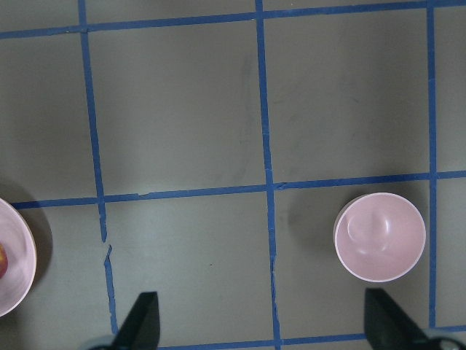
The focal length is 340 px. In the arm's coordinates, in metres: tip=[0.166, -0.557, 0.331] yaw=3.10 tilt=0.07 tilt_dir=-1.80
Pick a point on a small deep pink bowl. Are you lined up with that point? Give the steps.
Small deep pink bowl: at (378, 236)
Spot straight below the gripper: (242, 207)
Offset right in the picture: about 0.196 m
Offset up in the picture: about -0.048 m
Picture right, in the arm's axes = (cos(yaw), sin(yaw)) = (cos(3.10), sin(3.10)) = (-0.999, 0.042)
Picture up, in the arm's axes = (-sin(yaw), cos(yaw)) = (-0.042, -0.999)
Move = offset right * picture right + offset up * picture up = 0.196 * (-0.999, 0.042) + (-0.048) * (-0.042, -0.999) = (-0.194, 0.056) m
New position = tip + move = (0.166, -0.557) + (-0.194, 0.056) = (-0.028, -0.501) m
Length of the move = sqrt((-0.194)^2 + 0.056^2) = 0.202 m
Lined up (within 0.02 m)? 0.202 >= 0.02, so no
